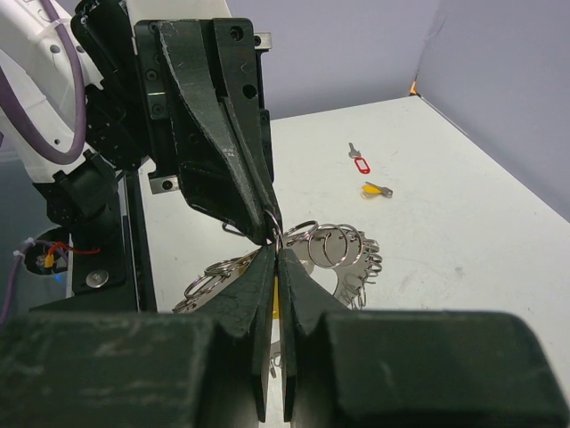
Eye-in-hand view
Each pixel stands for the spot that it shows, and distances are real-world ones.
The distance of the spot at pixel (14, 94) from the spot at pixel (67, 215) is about 6.1 inches.
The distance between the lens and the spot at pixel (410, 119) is 32.4 inches.
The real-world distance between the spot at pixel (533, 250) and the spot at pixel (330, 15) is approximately 22.9 inches.
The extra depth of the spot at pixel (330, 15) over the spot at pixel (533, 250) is 6.0 inches.
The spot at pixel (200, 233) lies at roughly 22.2 inches from the camera.
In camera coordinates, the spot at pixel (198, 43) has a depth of 7.0 inches.
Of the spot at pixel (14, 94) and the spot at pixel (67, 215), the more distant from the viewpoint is the spot at pixel (67, 215).
